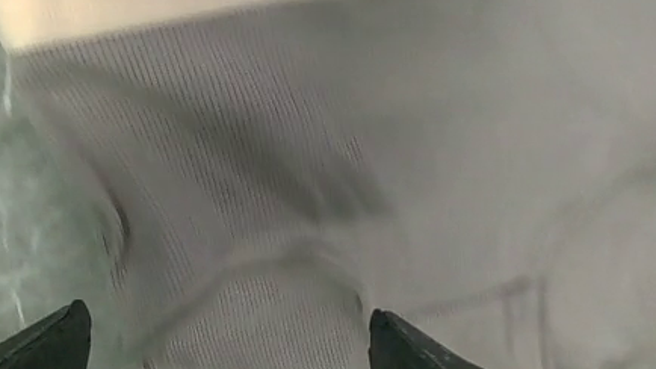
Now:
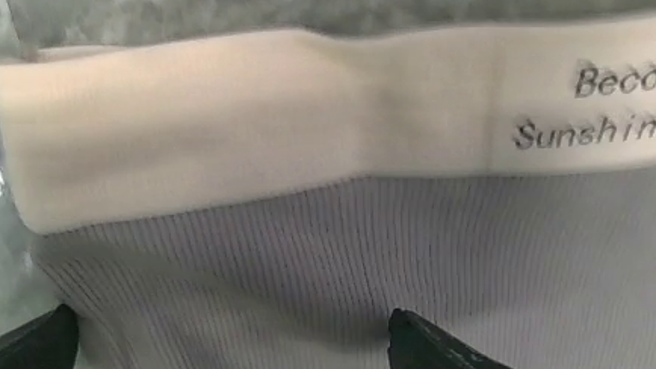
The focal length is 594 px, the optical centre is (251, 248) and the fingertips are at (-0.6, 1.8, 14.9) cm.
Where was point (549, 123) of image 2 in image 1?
out of view
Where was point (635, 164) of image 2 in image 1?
out of view
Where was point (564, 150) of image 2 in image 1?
out of view
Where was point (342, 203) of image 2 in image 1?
[260, 22]
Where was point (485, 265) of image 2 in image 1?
[386, 81]
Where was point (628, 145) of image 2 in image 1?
out of view
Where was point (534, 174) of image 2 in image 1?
out of view
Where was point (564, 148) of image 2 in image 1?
out of view
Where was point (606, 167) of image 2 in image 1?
out of view
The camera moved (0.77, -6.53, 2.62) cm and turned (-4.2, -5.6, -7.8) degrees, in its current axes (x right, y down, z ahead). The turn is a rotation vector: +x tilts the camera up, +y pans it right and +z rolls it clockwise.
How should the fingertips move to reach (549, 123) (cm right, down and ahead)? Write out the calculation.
Match in image 1: out of view, so can't triangulate
Depth by eye ~ 12.6 cm
Right of the camera = (x - centre x) * depth / focal length = (549 - 251) * 12.6 / 594 = 6.3 cm
Down from the camera = (y - centre y) * depth / focal length = (123 - 248) * 12.6 / 594 = -2.7 cm
Offset = (right, down, depth) - fingertips = (6.3, -2.7, 12.6) - (-0.6, 1.8, 14.9) = (6.9, -4.5, -2.3) cm
Would the fingertips close on that exact spot? no
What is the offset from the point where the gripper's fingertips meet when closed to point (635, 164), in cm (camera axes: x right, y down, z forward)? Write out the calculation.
Match in image 1: out of view, so can't triangulate
Depth by eye ~ 13.4 cm
Right of the camera = (x - centre x) * depth / focal length = (635 - 251) * 13.4 / 594 = 8.7 cm
Down from the camera = (y - centre y) * depth / focal length = (164 - 248) * 13.4 / 594 = -1.9 cm
Offset = (right, down, depth) - fingertips = (8.7, -1.9, 13.4) - (-0.6, 1.8, 14.9) = (9.3, -3.7, -1.5) cm
Would the fingertips close on that exact spot? no
